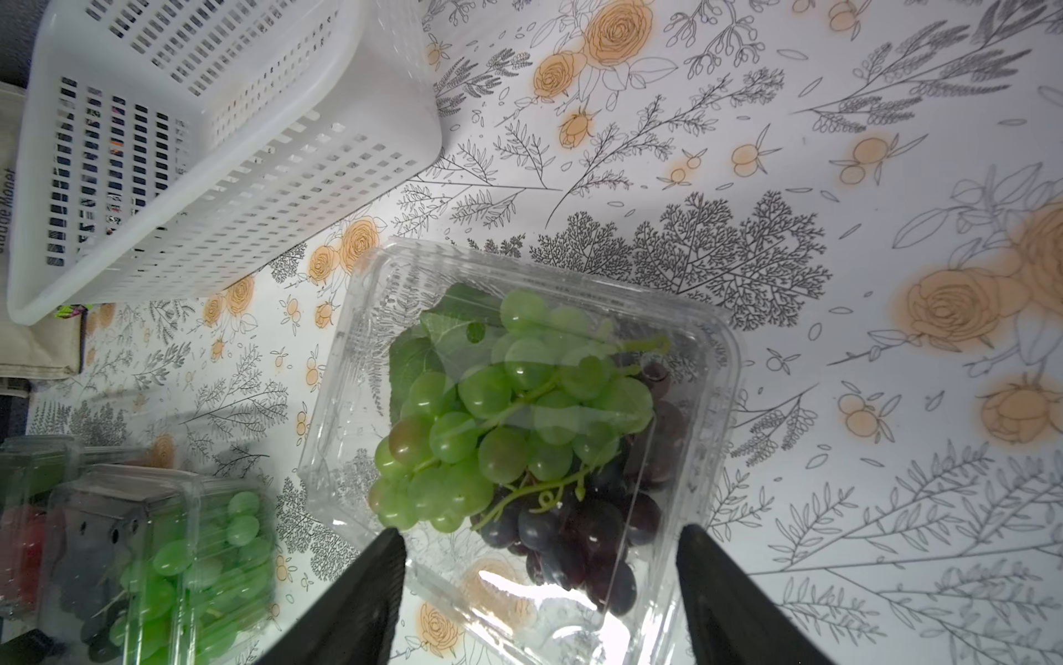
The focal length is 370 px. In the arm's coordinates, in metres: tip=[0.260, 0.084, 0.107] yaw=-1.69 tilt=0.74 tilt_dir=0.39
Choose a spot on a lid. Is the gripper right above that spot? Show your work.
Lid: pixel (518, 421)
Spot straight below the gripper: (591, 502)
Gap right in the image ≈ -0.024 m
Gap up in the image ≈ 0.028 m
Image right, in the arm's axes = (cos(yaw), sin(yaw)) = (cos(-1.69), sin(-1.69)) = (-0.119, -0.993)
Image up, in the arm's axes = (-sin(yaw), cos(yaw)) = (0.993, -0.119)
Move = gap right * image right + gap up * image up = -0.024 * (-0.119, -0.993) + 0.028 * (0.993, -0.119) = (0.031, 0.020) m
New position = tip + move = (0.260, 0.084) + (0.031, 0.020) = (0.291, 0.104) m
Length of the move = sqrt(0.031^2 + 0.020^2) = 0.037 m
Lined up (within 0.02 m)? 0.037 >= 0.02, so no
